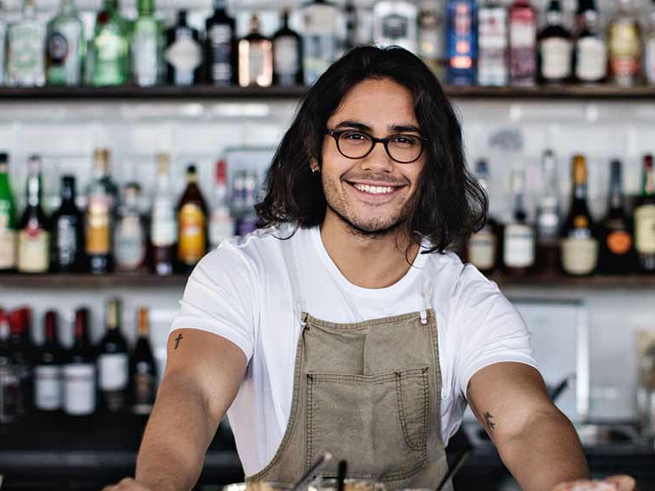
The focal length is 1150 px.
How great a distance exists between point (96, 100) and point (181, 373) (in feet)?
5.35

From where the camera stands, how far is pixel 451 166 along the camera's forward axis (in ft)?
6.29

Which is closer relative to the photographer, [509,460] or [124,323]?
[509,460]

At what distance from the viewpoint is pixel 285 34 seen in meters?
2.88

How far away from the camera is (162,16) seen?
3.07 meters

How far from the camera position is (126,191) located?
2.94 meters

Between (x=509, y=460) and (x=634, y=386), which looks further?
(x=634, y=386)

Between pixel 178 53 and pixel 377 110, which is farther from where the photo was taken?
pixel 178 53

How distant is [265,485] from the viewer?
1.27m

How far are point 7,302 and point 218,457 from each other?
0.86 meters

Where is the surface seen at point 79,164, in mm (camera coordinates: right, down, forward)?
(-666, -217, 3095)

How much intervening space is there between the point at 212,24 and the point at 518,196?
2.94 feet

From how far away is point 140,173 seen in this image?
3091 mm

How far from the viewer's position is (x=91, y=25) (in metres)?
3.08

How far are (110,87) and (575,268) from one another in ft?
4.04

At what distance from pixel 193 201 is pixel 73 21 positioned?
55cm

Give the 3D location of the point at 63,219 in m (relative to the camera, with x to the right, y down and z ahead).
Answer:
(-0.67, -0.07, 2.92)

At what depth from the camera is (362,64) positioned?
5.94ft

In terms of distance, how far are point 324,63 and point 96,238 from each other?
72 centimetres

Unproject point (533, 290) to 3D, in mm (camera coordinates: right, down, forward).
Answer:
(552, 121, 3055)

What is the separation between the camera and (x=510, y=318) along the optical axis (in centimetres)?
174
